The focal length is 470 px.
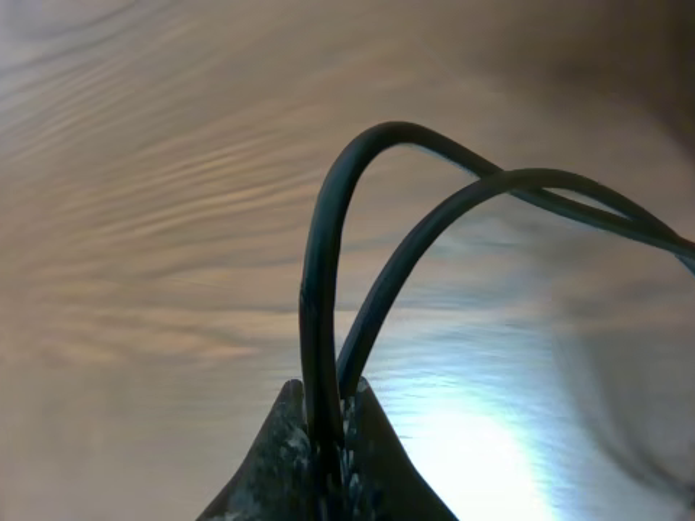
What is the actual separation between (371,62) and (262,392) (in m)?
0.18

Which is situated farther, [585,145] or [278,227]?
[278,227]

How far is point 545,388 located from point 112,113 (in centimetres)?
27.5

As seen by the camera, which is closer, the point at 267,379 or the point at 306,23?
the point at 306,23

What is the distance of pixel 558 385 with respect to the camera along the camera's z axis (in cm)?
19.4

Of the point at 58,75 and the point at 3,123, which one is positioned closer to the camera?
the point at 58,75

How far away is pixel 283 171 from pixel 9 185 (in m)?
0.24

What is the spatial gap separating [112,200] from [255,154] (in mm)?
112

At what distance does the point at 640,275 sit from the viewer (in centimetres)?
17.7

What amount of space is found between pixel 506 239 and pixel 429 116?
60 millimetres

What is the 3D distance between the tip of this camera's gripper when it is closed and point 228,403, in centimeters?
19.1

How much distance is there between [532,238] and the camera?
190 mm

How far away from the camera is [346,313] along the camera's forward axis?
0.744ft

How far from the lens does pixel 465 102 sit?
0.19 meters

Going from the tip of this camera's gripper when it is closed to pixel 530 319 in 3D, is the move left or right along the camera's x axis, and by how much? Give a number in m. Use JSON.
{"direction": "right", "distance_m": 0.080}

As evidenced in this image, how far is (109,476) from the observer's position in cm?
32.5

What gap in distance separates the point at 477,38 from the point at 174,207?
0.18 metres

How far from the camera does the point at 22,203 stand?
1.059 ft

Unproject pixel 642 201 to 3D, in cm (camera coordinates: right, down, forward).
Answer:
(10.5, -2.1, 17.4)

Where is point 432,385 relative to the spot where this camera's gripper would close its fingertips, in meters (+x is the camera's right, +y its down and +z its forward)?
(0.045, 0.022, 0.121)

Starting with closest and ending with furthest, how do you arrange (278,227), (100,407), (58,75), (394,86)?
(394,86) → (278,227) → (58,75) → (100,407)

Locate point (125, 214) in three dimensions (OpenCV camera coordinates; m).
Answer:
(-0.138, -0.028, 0.281)

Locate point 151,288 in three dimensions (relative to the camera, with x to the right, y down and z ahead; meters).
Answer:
(-0.120, 0.017, 0.281)

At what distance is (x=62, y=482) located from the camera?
1.152 feet

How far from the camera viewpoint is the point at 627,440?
187mm

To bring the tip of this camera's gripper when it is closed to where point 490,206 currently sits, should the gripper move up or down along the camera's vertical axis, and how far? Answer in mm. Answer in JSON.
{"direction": "up", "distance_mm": 56}

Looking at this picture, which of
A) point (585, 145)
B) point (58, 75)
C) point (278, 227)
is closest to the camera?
point (585, 145)
